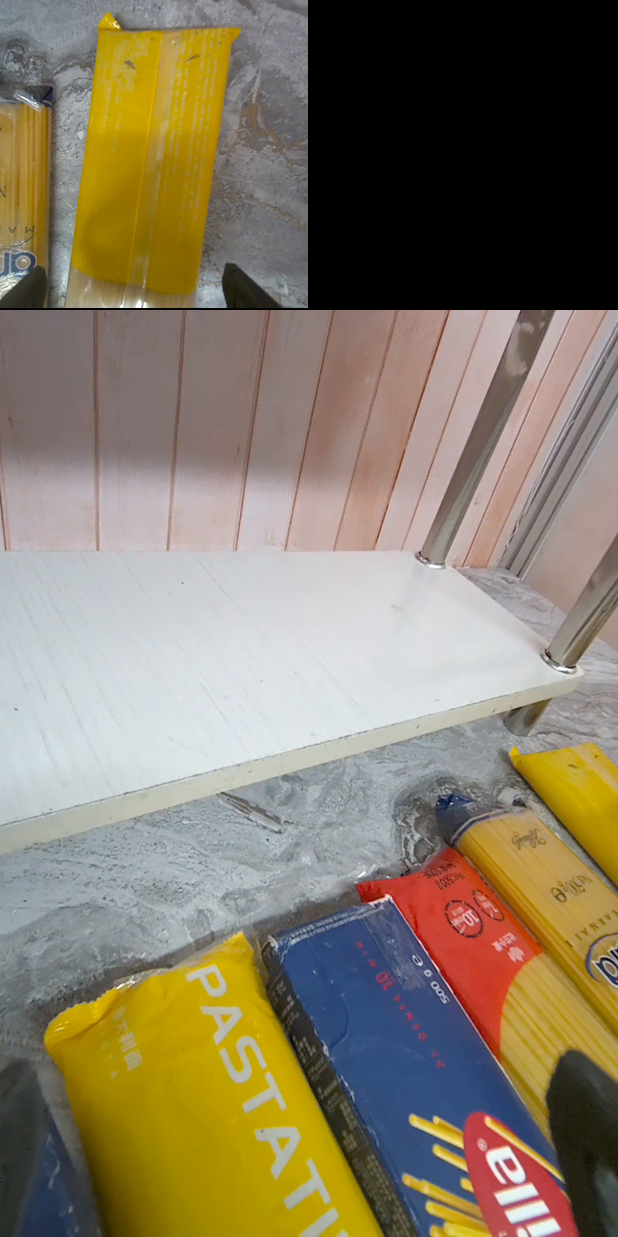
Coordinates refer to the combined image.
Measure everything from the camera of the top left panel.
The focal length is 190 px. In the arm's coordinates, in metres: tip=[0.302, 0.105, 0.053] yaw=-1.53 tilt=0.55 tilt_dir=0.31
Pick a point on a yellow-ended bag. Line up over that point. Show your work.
Yellow-ended bag: pixel (150, 165)
Where the gripper would land: (135, 259)
Error right in the image ~ 0.010 m
Error up in the image ~ 0.053 m
Image right, in the arm's axes = (cos(yaw), sin(yaw)) = (cos(-1.53), sin(-1.53)) = (0.041, -0.999)
Image up, in the arm's axes = (-sin(yaw), cos(yaw)) = (0.999, 0.041)
Move = error right * image right + error up * image up = 0.010 * (0.041, -0.999) + 0.053 * (0.999, 0.041) = (0.053, -0.008) m
Goal = tip + move = (0.302, 0.105) + (0.053, -0.008) = (0.355, 0.097) m
Distance to move = sqrt(0.053**2 + (-0.008)**2) = 0.054 m
Already lined up (within 0.02 m)? 0.054 >= 0.02, so no
